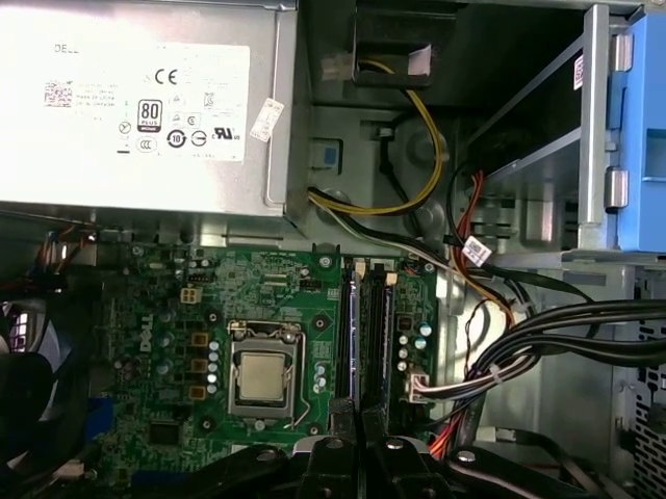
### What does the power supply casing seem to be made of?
Metal

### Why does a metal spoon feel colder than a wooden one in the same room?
Metal conducts heat away from your hand faster than wood does.

### Of the two, the motherboard at (155, 312) and the power supply at (135, 104), which is closest to the camera?
The nearer one is the power supply.

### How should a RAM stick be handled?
Gently, by its edges

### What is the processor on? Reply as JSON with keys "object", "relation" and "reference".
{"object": "processor", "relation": "on", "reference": "green motherboard"}

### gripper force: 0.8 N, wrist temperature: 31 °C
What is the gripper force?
0.8 N

